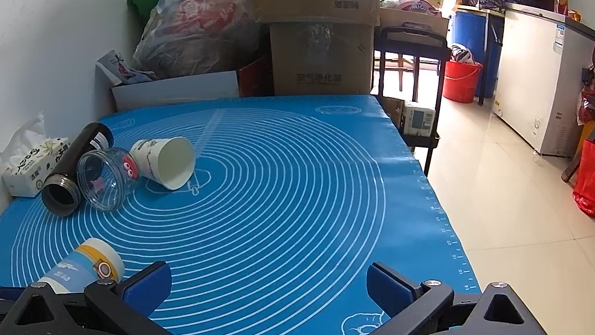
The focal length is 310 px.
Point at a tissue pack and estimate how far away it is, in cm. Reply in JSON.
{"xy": [23, 180], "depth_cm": 39.2}
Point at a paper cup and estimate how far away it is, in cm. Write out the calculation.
Location: (167, 161)
Edges: (161, 138), (164, 187)
Apparent span = sqrt((164 - 161)^2 + (187 - 138)^2) = 49 px
Physical span ≈ 6.3 cm
Depth = focal length * physical span / apparent span = 310 * 6.3 / 49 = 39.9 cm
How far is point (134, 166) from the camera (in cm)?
37.0
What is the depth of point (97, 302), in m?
0.074
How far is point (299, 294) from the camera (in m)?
0.253
